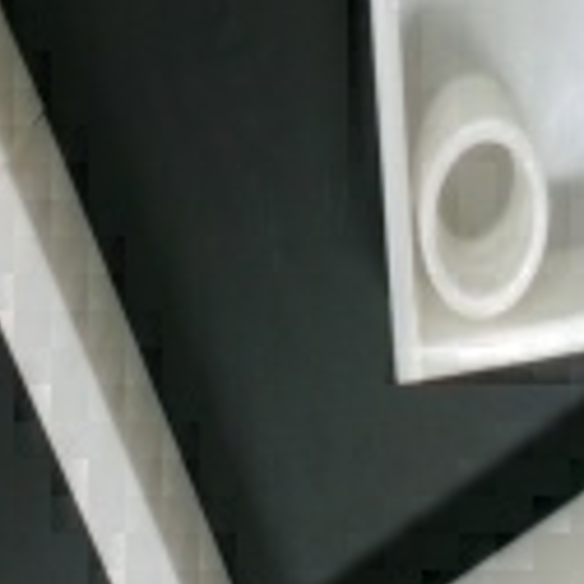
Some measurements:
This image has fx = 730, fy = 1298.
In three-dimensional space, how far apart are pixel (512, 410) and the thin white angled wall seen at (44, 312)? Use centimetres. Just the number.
15.0

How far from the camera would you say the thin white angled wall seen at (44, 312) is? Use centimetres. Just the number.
21.4

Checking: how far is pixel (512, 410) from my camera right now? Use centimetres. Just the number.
24.5

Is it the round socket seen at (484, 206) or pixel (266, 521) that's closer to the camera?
round socket seen at (484, 206)

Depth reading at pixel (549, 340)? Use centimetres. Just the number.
20.5

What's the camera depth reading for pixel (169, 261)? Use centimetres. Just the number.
23.8

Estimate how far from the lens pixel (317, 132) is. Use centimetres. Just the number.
22.6

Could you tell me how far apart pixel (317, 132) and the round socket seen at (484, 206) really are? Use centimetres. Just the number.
5.1

